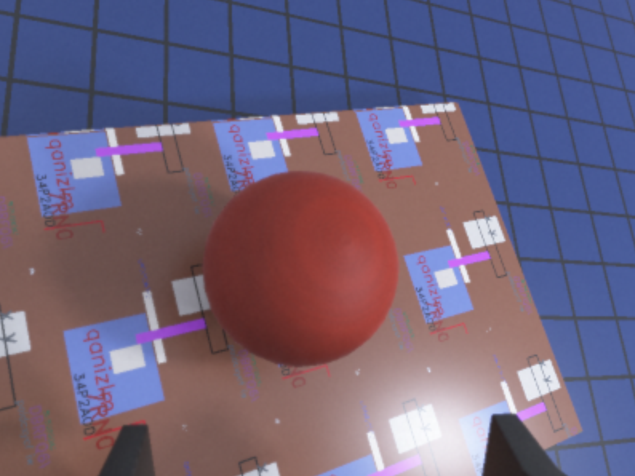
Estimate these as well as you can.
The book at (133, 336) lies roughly 0.065 meters from the fingertips.
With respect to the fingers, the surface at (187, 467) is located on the left.
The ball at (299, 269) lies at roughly 0.134 meters from the camera.
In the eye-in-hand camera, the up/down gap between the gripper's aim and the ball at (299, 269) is 0.043 meters up.
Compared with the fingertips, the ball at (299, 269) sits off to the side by 0.005 meters left.
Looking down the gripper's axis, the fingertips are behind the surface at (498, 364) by 0.070 meters.
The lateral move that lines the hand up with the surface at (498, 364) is 0.076 meters right.
